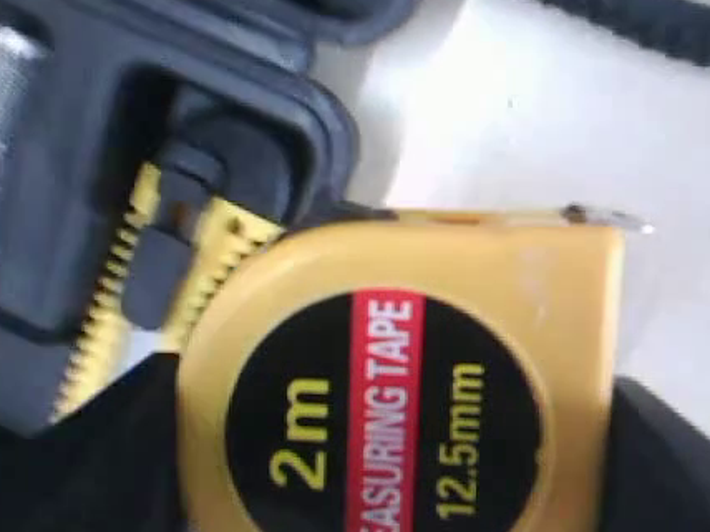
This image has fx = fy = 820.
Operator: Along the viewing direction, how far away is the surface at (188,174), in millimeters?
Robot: 181 mm
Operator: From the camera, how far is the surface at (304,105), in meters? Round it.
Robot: 0.16 m
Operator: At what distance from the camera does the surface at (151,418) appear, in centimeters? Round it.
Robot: 10 cm
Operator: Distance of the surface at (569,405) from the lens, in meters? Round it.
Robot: 0.10 m
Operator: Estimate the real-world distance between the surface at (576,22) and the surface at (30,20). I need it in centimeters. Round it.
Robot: 12 cm
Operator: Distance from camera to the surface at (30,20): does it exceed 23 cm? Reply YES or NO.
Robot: NO
